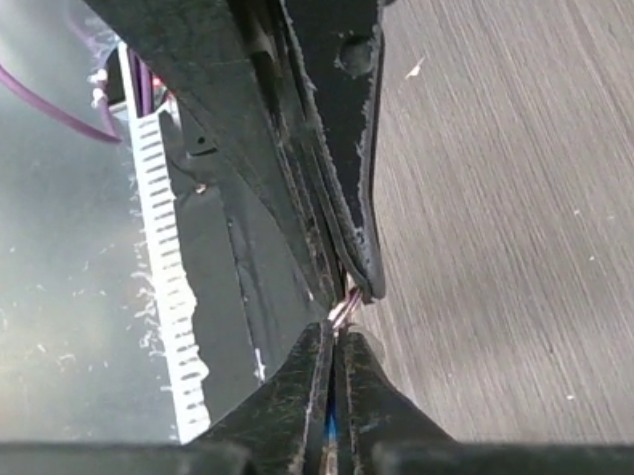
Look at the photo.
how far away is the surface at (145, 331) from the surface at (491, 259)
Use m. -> 0.262 meters
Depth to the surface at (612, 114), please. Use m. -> 0.444 meters
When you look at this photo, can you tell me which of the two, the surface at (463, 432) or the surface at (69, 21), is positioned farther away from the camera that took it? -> the surface at (69, 21)
